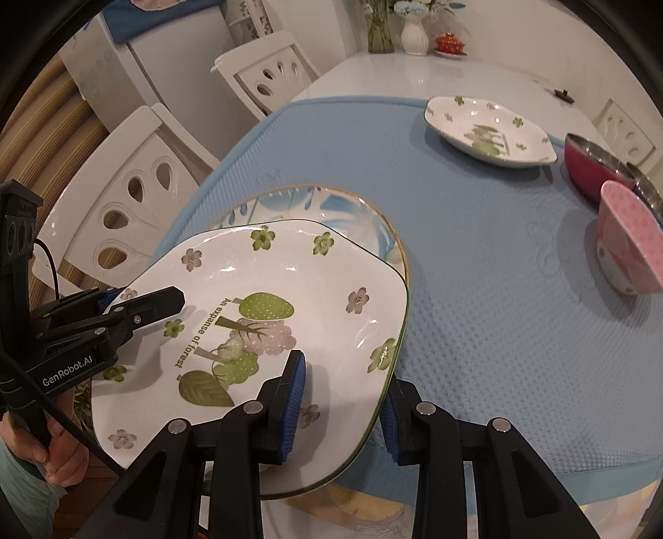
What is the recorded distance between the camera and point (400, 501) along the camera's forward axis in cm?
12.5

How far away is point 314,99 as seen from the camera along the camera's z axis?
374 mm

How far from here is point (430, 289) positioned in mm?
186

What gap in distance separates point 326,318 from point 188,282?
0.11 meters

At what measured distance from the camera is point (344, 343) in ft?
0.42

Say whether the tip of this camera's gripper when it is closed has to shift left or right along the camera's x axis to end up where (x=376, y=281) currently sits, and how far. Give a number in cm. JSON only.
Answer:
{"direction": "right", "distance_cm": 2.3}

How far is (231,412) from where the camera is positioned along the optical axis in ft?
0.24

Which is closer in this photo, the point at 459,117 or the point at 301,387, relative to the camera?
the point at 301,387

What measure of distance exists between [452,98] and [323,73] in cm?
55.8

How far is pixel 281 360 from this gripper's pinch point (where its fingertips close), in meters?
0.03

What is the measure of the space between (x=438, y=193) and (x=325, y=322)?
176 mm

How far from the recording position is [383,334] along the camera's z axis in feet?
0.38

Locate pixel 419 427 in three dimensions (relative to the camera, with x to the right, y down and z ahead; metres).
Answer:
(0.028, 0.043, 0.070)

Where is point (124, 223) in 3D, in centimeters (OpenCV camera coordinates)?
(-34.6, -11.5, 30.6)

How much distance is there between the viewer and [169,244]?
0.886ft

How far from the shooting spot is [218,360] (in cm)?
13.8

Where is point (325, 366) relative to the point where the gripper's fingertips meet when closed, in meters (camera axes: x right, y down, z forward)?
(-0.005, 0.001, -0.004)

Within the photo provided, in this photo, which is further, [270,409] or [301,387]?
[301,387]

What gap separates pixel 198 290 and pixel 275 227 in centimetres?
7.4

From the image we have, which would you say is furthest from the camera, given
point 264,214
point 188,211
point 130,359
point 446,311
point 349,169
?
point 188,211

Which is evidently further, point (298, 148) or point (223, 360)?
point (298, 148)

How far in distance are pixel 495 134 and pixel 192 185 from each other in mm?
510

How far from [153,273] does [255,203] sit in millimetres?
119

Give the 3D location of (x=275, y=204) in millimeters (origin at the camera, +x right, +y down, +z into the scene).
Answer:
(-56, -85, 230)

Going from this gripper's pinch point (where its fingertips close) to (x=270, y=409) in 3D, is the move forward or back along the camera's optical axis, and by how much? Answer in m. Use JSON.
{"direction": "back", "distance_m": 0.050}

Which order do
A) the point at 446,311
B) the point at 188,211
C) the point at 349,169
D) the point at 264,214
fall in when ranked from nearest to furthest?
the point at 446,311, the point at 264,214, the point at 349,169, the point at 188,211

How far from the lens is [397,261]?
0.17m
